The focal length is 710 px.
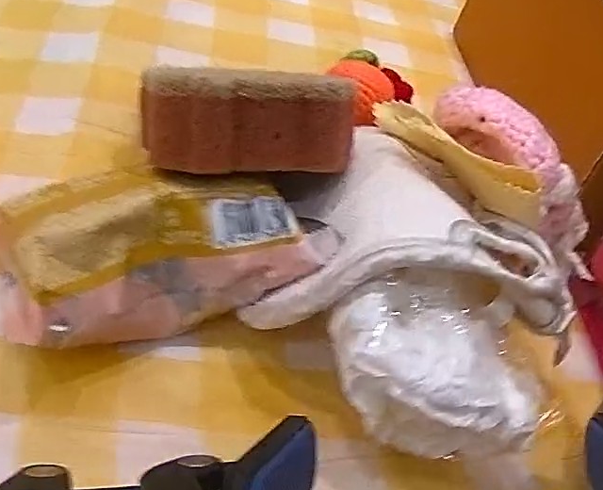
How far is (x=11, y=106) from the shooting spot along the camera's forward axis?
1.026 ft

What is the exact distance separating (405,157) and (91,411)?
14.7 centimetres

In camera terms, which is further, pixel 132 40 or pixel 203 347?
pixel 132 40

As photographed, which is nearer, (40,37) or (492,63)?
(40,37)

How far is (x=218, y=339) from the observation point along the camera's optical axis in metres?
0.26

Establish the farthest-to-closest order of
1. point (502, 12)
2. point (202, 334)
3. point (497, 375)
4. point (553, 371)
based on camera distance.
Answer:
point (502, 12), point (553, 371), point (202, 334), point (497, 375)

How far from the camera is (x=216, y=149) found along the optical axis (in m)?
0.23

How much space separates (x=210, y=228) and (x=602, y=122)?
194mm

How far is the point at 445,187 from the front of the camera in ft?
0.85

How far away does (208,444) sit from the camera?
0.23 m

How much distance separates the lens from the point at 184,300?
242mm

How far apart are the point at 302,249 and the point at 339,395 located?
56 millimetres

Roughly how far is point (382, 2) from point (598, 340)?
29.4 cm

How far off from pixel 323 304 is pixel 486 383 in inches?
2.20

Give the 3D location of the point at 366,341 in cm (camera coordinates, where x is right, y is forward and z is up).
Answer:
(1.9, 20.8, -2.9)

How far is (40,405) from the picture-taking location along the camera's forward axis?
22.0 cm

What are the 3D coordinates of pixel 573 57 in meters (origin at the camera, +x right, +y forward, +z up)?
(0.137, 0.334, 0.099)

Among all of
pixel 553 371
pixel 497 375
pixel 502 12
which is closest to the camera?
pixel 497 375

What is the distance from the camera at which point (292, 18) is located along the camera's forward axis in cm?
43.0

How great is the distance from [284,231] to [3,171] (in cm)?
13.4

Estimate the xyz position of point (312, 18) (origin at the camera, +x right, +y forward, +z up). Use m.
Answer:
(0.003, 0.437, 0.145)

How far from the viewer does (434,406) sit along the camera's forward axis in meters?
0.20
